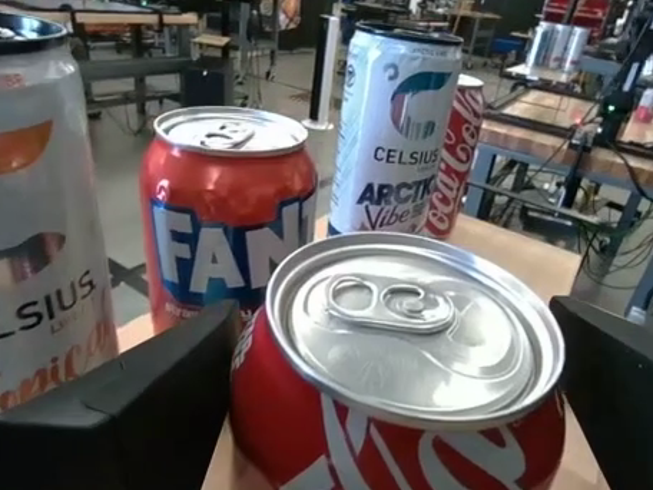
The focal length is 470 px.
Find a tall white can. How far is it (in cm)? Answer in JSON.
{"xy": [395, 131], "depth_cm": 22.7}
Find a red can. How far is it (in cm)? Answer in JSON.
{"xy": [228, 208], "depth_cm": 15.2}
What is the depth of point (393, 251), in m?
0.105
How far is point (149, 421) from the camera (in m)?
0.069
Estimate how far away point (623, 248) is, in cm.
232.2
